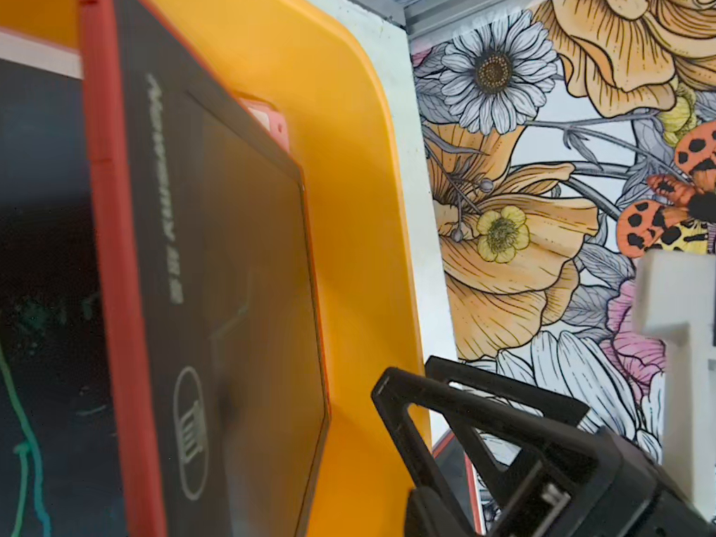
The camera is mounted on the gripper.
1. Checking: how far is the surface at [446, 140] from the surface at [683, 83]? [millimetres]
~221mm
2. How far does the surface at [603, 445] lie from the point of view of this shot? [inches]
~6.2in
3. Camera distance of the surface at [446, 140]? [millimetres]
~578mm
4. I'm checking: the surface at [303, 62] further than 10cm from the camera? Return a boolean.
true
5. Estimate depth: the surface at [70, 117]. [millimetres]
~161mm
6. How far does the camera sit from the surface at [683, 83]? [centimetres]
~46.5cm
